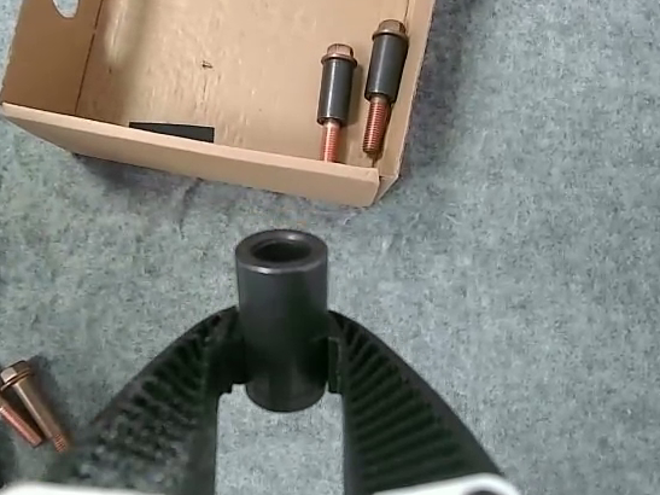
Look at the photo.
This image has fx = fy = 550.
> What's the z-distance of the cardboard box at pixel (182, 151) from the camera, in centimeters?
26.0 centimeters.
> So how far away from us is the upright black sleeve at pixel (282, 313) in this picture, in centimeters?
12.0 centimeters.
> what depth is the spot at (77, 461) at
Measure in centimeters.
8.5 centimeters.
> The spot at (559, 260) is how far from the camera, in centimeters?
31.4 centimeters.
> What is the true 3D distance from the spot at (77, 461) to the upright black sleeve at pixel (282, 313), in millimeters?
50 millimeters.
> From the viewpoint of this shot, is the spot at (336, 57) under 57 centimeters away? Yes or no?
Yes.
